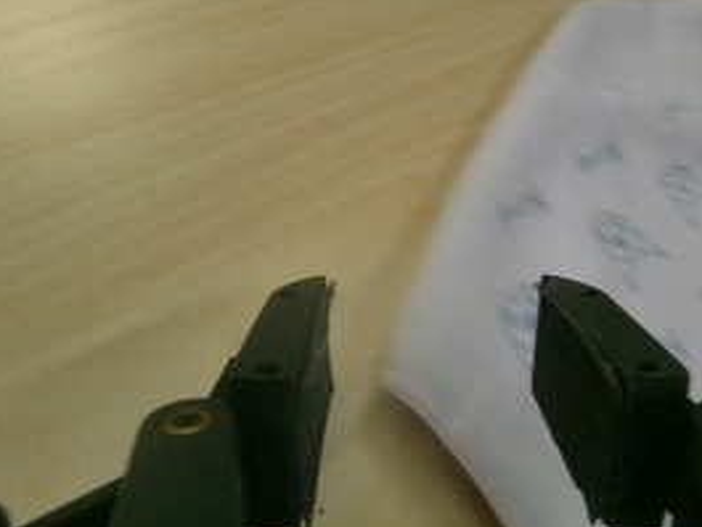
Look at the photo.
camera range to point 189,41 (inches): 7.5
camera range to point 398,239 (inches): 6.5
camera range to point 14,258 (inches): 5.3
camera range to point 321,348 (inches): 3.5
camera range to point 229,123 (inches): 6.9
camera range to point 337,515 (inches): 4.7
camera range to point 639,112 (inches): 7.9
